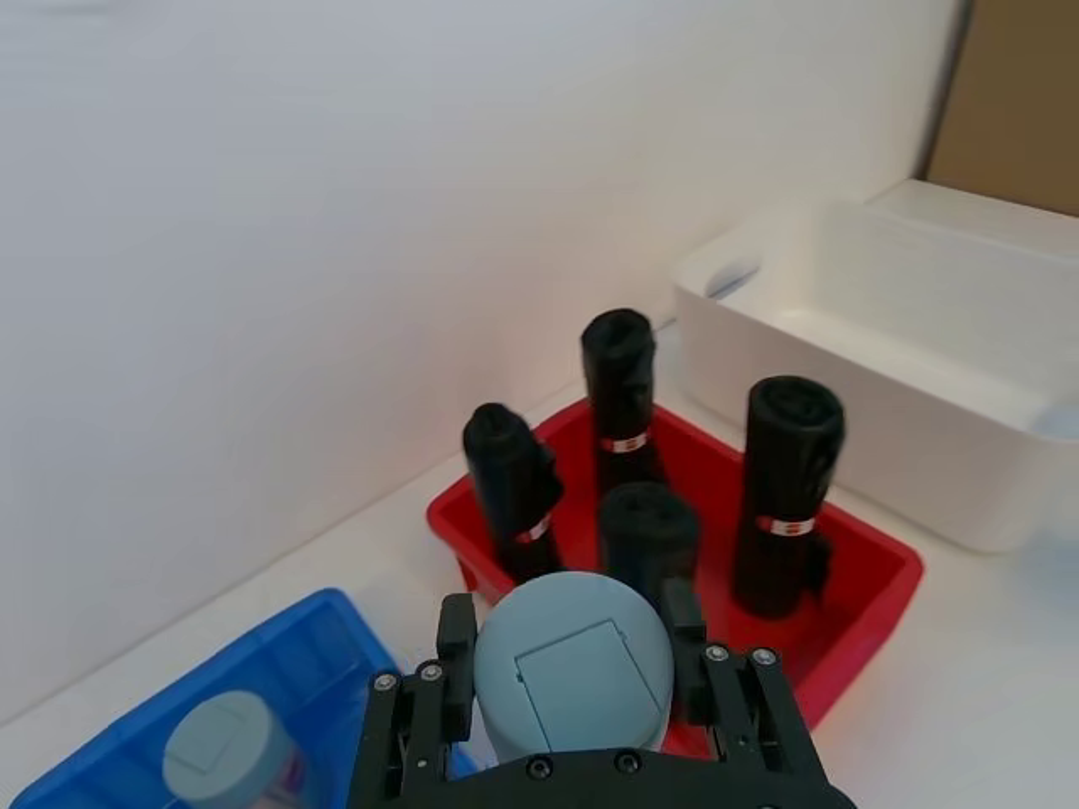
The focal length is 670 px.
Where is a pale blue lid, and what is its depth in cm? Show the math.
Location: (569, 659)
Opposite edges: (473, 673), (671, 653)
Span in the image = √((671 - 473)² + (673 - 653)²) = 199 px
Real span ≈ 5.0 cm
Distance from the camera = focal length · real span / span in the image = 670 · 5.0 / 199 = 16.8 cm
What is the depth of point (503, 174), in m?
0.468
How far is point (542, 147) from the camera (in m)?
0.478
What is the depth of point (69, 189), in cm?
31.5
